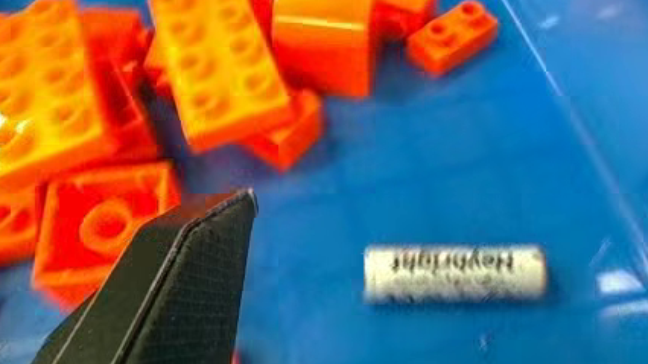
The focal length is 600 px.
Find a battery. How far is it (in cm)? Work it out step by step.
Pixel: (403, 274)
Endpoints: (364, 274), (546, 274)
Size in the image = 546 - 364 = 182 px
True size ≈ 4.7 cm
Distance from the camera = focal length * true size / size in the image = 600 * 4.7 / 182 = 15.5 cm
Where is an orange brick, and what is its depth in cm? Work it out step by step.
Pixel: (464, 31)
Endpoints: (414, 63), (489, 13)
Size in the image = sqrt((489 - 414)^2 + (63 - 13)^2) = 90 px
True size ≈ 3.3 cm
Distance from the camera = focal length * true size / size in the image = 600 * 3.3 / 90 = 22.0 cm
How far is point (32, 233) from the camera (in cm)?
16.0
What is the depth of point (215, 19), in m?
0.19
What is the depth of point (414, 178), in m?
0.18
